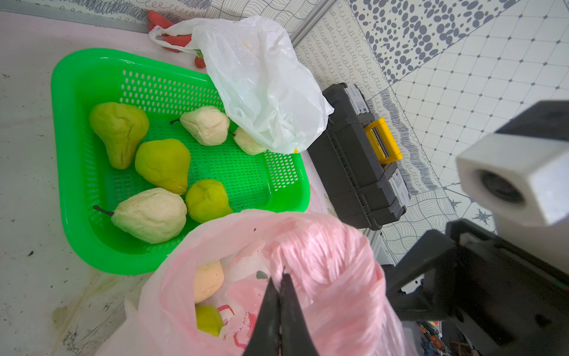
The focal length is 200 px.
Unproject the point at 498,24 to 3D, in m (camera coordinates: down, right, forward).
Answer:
(-0.336, 0.528, 0.482)

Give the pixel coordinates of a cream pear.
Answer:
(208, 280)

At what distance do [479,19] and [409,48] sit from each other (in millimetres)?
150

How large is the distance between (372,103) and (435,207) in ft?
1.305

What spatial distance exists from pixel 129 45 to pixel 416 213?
0.929m

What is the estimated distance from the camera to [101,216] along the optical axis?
0.791ft

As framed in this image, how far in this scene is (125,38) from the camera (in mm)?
379

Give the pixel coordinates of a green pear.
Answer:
(209, 318)

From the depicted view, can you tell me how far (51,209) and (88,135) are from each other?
9.4cm

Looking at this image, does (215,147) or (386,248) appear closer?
(215,147)

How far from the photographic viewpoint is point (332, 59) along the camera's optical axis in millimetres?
733

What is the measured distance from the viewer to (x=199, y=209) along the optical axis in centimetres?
30.8

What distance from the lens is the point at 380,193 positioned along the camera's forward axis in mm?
544

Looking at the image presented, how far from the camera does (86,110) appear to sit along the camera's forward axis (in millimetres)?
250

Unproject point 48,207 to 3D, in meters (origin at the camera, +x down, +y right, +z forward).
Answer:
(0.040, -0.281, 0.241)

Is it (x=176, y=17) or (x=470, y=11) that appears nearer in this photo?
(x=176, y=17)

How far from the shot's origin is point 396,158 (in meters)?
0.558

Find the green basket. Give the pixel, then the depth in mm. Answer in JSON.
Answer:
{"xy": [77, 184], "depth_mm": 198}

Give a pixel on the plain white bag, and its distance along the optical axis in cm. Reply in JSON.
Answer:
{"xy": [261, 83], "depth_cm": 40.2}

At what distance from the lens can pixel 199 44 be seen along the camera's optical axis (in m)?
0.360

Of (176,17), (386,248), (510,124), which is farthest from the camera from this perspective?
(386,248)
